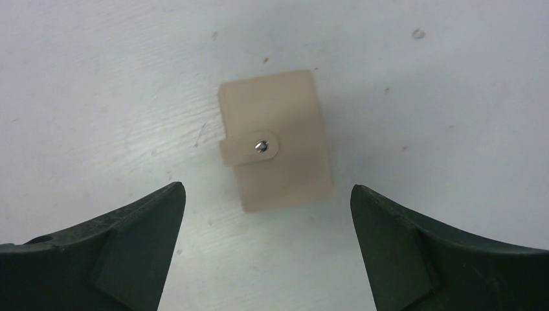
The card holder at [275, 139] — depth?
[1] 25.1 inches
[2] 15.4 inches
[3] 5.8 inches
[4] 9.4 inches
[4] 9.4 inches
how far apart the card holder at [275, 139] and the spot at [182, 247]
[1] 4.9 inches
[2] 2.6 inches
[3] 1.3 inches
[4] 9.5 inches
[1] 4.9 inches
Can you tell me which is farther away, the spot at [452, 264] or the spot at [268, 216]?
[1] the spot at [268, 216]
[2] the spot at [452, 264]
[1] the spot at [268, 216]
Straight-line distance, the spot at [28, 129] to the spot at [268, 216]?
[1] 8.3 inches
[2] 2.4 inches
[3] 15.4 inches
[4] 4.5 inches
[1] 8.3 inches
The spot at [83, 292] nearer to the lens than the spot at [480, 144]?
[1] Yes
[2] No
[1] Yes
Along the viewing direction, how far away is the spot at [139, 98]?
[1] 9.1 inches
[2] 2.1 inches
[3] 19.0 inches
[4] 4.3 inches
[1] 9.1 inches
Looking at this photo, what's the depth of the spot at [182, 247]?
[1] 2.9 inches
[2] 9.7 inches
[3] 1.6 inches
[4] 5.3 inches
[2] 9.7 inches
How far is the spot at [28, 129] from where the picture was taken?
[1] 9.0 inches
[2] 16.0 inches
[1] 9.0 inches
